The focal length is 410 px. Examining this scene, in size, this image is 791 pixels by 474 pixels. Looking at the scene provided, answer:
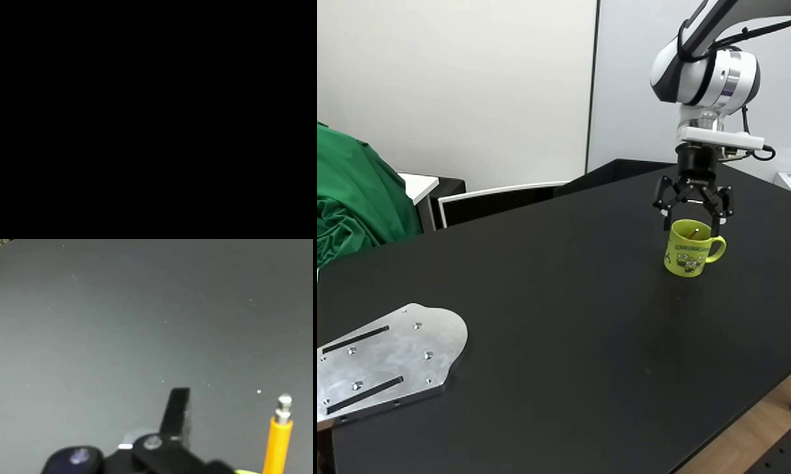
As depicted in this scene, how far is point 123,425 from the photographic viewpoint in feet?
0.921

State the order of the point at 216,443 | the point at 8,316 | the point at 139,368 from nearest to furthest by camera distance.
the point at 216,443 < the point at 139,368 < the point at 8,316

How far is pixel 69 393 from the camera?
0.292m

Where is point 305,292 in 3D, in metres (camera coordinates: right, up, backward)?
(0.119, 0.051, -0.313)

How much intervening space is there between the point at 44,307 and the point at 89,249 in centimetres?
5.9

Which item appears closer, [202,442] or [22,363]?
[202,442]

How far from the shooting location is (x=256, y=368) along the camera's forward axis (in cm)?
29.1

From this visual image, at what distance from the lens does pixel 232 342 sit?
0.300m

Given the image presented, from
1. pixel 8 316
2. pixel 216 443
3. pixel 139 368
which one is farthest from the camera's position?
pixel 8 316

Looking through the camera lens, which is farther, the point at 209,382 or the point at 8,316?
the point at 8,316

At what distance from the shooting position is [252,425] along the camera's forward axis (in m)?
0.275

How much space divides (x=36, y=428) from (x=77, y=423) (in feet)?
0.086

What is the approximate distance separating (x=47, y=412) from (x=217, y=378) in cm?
11.6

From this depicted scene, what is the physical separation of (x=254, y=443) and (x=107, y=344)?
0.125 metres

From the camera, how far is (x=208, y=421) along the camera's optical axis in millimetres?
278

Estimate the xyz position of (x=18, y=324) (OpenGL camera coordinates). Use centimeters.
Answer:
(-9.6, 2.2, -31.4)

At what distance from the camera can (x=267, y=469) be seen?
0.513ft

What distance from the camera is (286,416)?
14.6cm

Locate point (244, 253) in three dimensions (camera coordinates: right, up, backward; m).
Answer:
(0.072, 0.085, -0.330)

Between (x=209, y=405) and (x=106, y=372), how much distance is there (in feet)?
0.247

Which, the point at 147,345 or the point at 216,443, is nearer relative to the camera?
the point at 216,443

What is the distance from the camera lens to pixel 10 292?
0.325 meters
